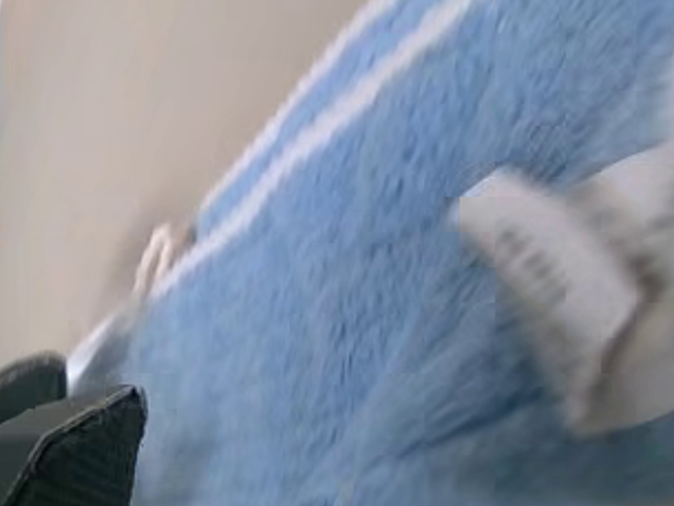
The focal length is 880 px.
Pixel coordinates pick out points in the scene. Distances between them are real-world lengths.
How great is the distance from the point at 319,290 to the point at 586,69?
0.198ft

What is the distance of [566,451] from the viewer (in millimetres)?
84

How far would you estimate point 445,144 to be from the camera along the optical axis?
0.373 ft

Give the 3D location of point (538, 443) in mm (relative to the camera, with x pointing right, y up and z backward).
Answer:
(20, -19, -87)

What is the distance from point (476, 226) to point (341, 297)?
4.4 cm

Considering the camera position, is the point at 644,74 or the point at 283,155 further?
the point at 283,155

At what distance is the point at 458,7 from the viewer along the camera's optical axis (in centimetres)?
11.7

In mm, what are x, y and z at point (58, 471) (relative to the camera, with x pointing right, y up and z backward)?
(-24, -19, -74)

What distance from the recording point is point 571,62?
94mm

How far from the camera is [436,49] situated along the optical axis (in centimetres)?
11.9

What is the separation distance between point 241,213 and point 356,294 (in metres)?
0.052

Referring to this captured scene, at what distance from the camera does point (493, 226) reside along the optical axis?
8.8 cm

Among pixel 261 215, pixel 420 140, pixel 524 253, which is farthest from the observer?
pixel 261 215

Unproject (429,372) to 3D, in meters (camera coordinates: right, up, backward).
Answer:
(0.010, -0.013, -0.097)

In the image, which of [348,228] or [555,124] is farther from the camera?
[348,228]

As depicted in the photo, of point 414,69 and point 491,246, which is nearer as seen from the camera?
point 491,246

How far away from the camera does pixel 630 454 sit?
79 mm

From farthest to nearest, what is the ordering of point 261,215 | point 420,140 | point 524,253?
point 261,215
point 420,140
point 524,253

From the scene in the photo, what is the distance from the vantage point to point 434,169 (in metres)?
0.115

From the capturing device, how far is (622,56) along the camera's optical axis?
3.43 inches

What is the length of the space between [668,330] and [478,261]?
0.024 m
